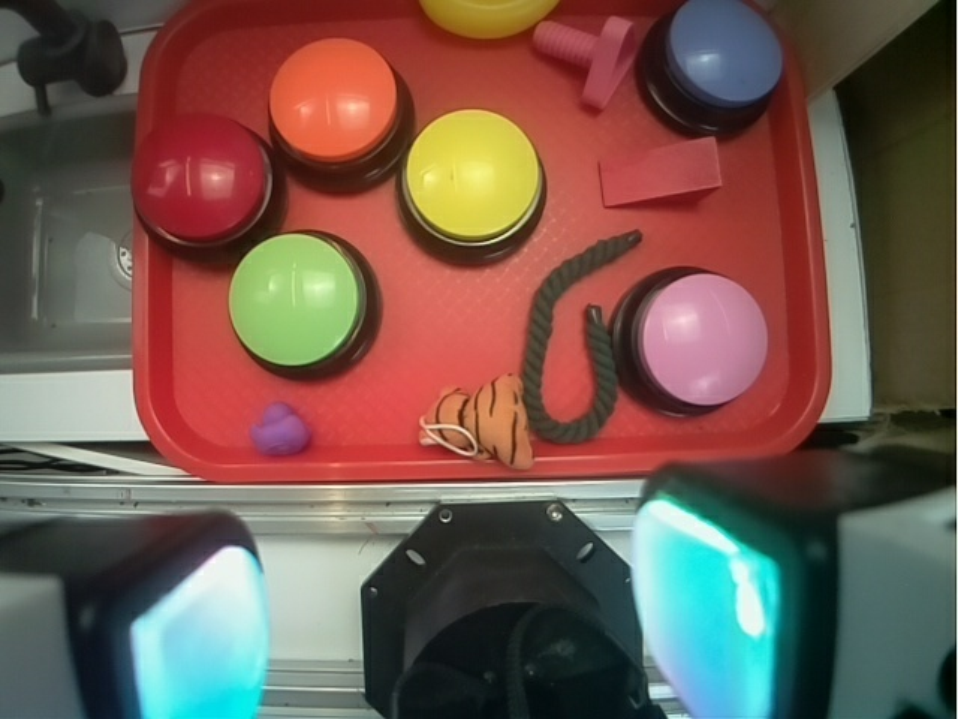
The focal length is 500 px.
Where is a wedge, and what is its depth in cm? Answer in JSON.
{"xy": [660, 174], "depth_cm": 28.4}
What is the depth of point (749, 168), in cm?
30.1
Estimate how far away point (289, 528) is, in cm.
28.8
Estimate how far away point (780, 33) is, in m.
0.294
